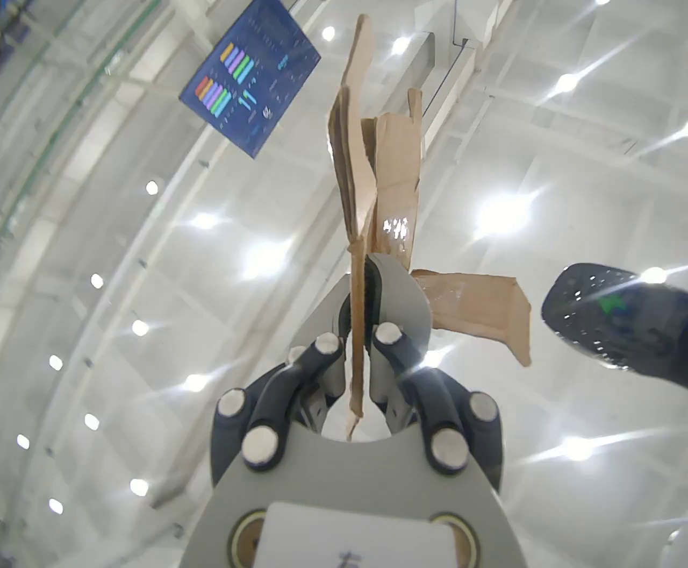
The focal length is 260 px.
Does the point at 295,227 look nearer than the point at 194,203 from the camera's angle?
No

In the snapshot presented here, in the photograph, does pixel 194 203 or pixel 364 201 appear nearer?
pixel 364 201

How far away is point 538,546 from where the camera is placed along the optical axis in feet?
11.458

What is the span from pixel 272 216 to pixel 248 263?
0.981 meters

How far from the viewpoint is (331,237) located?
535.7cm

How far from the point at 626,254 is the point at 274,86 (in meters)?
5.236

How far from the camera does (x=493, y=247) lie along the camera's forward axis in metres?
4.476

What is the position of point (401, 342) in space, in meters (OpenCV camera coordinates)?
(0.016, 0.023, 0.083)

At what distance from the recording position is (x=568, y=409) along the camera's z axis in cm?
338.5

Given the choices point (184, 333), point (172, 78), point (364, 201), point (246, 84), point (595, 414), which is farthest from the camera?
point (184, 333)

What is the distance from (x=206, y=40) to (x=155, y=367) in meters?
5.104

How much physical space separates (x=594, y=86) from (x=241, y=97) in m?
5.111

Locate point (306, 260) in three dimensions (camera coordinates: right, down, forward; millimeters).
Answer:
(-915, -223, 5190)

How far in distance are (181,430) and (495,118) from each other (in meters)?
8.097

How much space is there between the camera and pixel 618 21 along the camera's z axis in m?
3.485

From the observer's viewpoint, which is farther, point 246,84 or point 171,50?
point 171,50

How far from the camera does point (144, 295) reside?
413.0 cm

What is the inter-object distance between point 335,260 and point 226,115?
3.161 metres

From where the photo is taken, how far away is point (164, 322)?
4311mm

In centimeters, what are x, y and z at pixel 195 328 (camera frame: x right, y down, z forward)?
(-284.5, 104.1, 455.5)

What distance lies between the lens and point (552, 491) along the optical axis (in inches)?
132.50

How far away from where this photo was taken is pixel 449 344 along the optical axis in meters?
4.215

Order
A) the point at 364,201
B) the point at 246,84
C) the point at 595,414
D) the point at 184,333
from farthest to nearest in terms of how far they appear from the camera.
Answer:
the point at 184,333 → the point at 595,414 → the point at 246,84 → the point at 364,201
